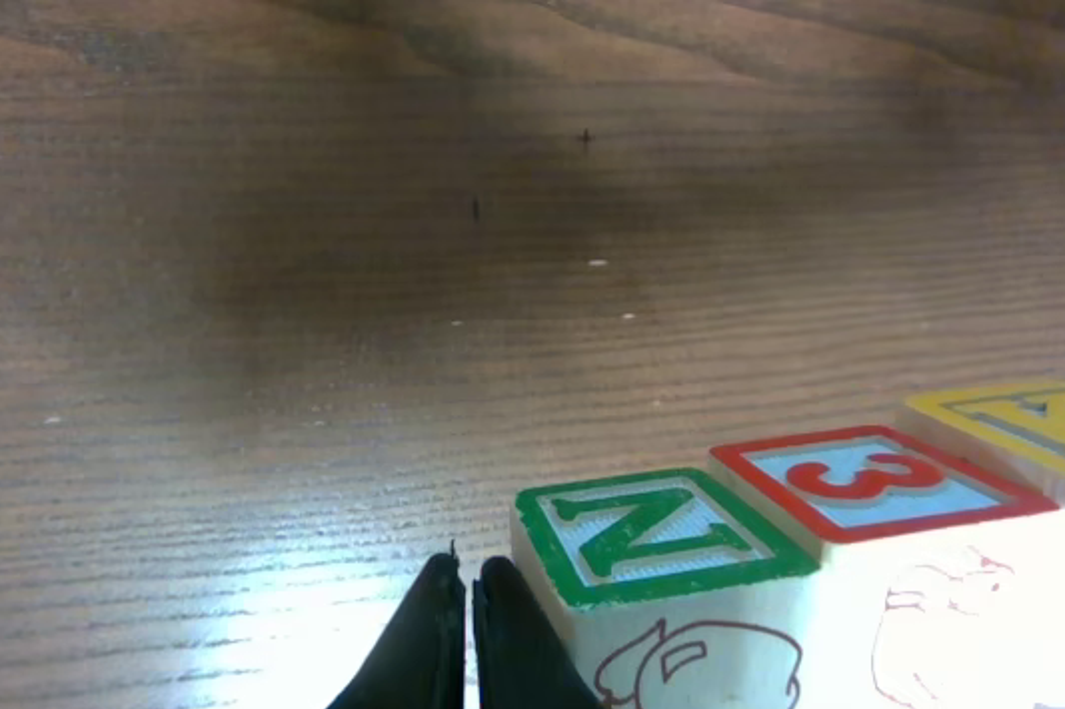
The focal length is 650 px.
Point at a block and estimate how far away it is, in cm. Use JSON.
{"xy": [664, 572], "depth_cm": 7.3}
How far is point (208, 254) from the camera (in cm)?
16.1
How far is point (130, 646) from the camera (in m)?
0.16
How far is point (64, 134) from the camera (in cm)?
15.3
